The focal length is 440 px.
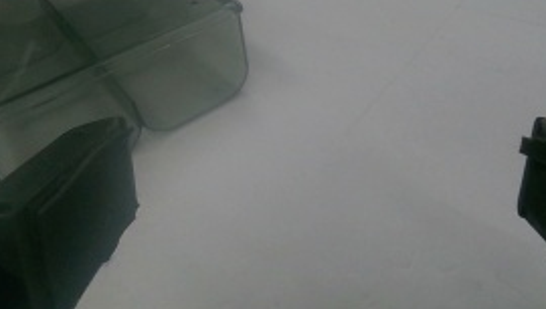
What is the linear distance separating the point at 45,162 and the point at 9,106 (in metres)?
0.120

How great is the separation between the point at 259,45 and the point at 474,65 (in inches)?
4.80

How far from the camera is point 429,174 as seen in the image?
18.1 centimetres

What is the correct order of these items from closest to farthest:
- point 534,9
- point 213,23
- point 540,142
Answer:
point 540,142 < point 213,23 < point 534,9

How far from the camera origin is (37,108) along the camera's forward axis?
0.178m

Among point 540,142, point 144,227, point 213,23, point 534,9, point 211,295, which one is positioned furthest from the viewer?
point 534,9

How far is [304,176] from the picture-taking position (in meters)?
0.187

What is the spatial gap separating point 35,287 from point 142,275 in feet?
0.342

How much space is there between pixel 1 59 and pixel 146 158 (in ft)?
0.257

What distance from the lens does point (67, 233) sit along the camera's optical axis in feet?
0.226

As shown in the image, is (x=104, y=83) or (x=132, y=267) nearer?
(x=132, y=267)

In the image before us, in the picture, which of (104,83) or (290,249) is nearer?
(290,249)

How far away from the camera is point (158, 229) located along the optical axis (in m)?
0.177

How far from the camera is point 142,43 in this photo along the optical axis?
0.623 feet

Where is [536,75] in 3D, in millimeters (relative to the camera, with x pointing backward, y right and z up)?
(-216, 135, 40)

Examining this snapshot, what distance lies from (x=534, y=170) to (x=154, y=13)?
0.592ft

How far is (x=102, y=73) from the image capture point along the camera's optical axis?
0.186 m

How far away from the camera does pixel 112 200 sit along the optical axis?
81mm

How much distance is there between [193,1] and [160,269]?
12.7 cm

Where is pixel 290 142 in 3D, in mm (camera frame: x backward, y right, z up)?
(-202, 8, 6)

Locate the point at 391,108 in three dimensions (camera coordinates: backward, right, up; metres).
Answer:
(-0.211, 0.058, 0.023)

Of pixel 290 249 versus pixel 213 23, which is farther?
pixel 213 23

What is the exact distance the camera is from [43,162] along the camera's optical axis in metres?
0.073
